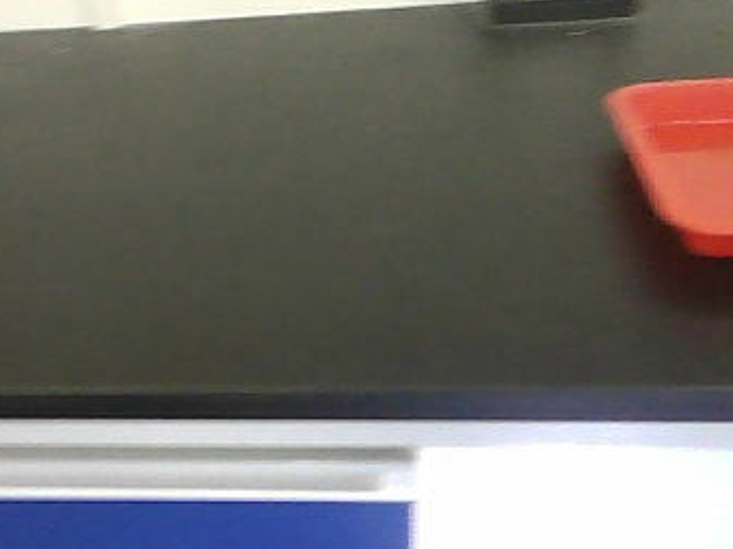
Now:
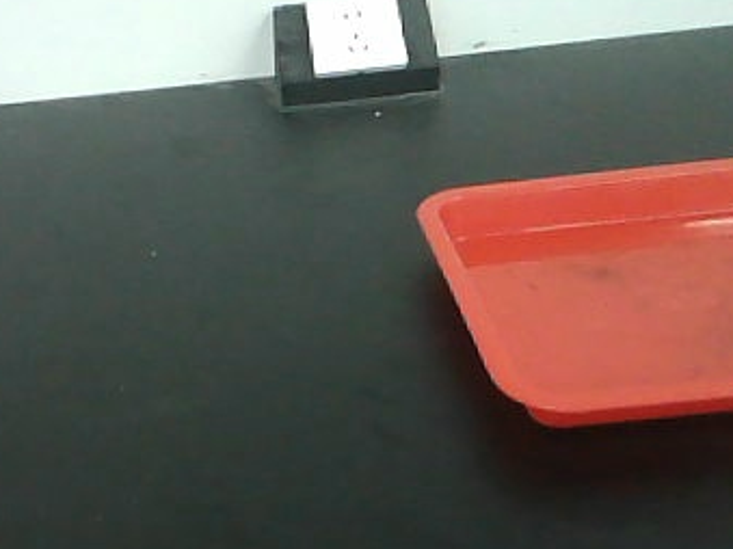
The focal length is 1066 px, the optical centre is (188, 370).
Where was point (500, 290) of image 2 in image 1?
[675, 164]
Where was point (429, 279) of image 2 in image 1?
[612, 154]
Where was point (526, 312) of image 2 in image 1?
[696, 180]
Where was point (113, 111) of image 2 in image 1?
[337, 25]
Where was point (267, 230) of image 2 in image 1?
[471, 116]
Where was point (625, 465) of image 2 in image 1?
out of view
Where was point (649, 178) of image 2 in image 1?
out of view
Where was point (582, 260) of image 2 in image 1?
out of view
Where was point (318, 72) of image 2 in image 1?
out of view
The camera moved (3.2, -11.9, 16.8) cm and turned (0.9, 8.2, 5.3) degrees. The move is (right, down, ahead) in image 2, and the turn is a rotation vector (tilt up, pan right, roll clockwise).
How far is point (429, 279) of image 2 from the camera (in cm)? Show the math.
Same point in image 1: (612, 154)
Lens distortion: small
Without the rotation = (612, 154) rotated by (-0.9, -8.2, -5.3) degrees = (423, 151)
Disparity in y = 151 - 279 = -128 px
Pixels from centre = 151 - 370 = -219 px
Depth = (focal length * move down - pixels from centre * move ahead) / disparity = (1066 * (-11.9) - (-219) * 16.8) / (-128) = (-12685.4 - (-3679.2)) / (-128) = -9006.2 / (-128) = 70.4 cm
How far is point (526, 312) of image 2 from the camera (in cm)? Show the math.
Same point in image 1: (696, 180)
Lens distortion: small
Without the rotation = (696, 180) rotated by (-0.9, -8.2, -5.3) degrees = (501, 170)
Disparity in y = 170 - 312 = -142 px
Pixels from centre = 170 - 370 = -200 px
Depth = (focal length * move down - pixels from centre * move ahead) / disparity = (1066 * (-11.9) - (-200) * 16.8) / (-142) = (-12685.4 - (-3360)) / (-142) = -9325.4 / (-142) = 65.7 cm
